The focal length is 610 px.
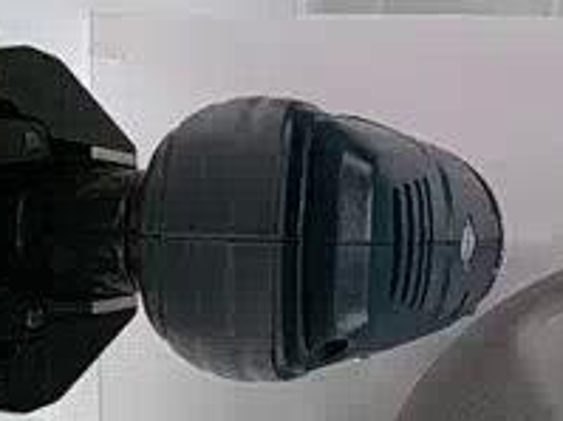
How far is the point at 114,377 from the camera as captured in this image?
1.133 feet

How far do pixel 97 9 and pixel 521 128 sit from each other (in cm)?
23.2

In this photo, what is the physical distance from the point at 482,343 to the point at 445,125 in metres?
0.12

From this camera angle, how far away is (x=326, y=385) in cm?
32.0

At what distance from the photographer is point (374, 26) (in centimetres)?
30.1

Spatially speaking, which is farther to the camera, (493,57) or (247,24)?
(247,24)

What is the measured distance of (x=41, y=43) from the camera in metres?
0.30

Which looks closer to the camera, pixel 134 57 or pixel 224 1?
pixel 134 57

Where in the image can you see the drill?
[349,235]

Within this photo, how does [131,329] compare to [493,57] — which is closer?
[493,57]

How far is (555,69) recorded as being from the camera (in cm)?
28.3

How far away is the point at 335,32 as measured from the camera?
0.31 metres

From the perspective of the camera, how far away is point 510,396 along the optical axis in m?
0.22

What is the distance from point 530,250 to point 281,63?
0.16m

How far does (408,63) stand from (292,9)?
556 mm

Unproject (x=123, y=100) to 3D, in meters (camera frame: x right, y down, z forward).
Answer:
(-0.079, -0.057, 0.333)

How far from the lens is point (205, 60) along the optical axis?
32.2cm

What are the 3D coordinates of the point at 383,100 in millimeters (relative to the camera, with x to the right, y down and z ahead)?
(52, -55, 303)
